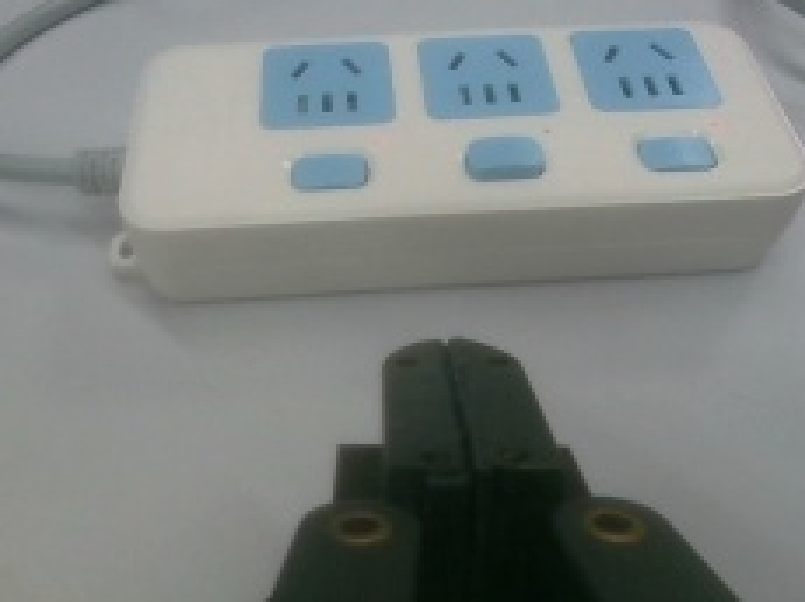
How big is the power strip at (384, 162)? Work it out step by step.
True span ≈ 16.6 cm
Edge pixels: (123, 177), (797, 140)
Span in pixels = sqrt((797 - 123)^2 + (177 - 140)^2) = 675 px
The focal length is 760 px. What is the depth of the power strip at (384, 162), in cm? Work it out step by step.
Distance from the camera = focal length * true span / span in pixels = 760 * 16.6 / 675 = 18.7 cm
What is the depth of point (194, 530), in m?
0.166
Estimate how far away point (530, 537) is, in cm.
7.8
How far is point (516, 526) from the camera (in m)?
0.078
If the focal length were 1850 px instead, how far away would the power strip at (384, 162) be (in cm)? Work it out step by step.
Distance from the camera = focal length * true span / span in pixels = 1850 * 16.6 / 675 = 45.5 cm
